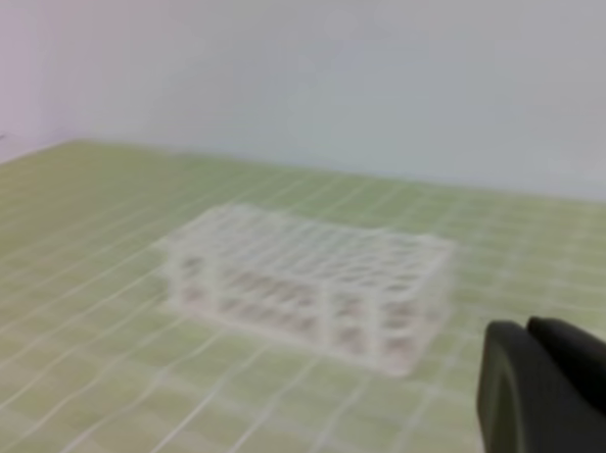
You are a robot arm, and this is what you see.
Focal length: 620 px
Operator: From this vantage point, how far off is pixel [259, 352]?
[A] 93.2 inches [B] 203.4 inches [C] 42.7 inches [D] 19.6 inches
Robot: D
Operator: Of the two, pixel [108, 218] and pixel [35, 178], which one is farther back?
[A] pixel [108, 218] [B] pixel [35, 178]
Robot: B
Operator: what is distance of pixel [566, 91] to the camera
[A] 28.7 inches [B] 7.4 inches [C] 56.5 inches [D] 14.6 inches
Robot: A
